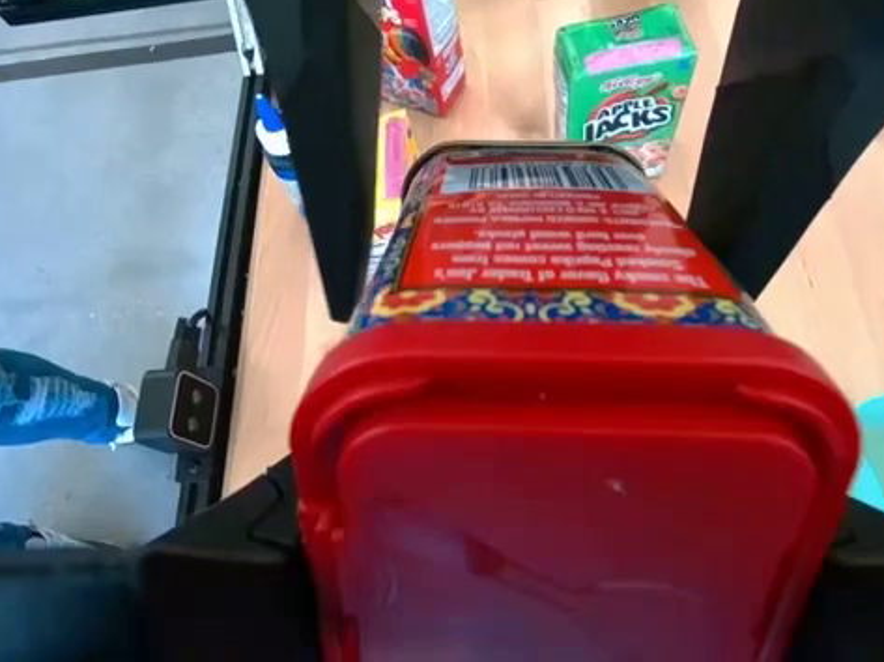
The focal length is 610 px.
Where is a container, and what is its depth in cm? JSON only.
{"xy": [578, 446], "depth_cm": 4.6}
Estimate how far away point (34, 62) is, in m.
1.88
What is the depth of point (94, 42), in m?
1.88
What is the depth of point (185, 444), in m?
0.37
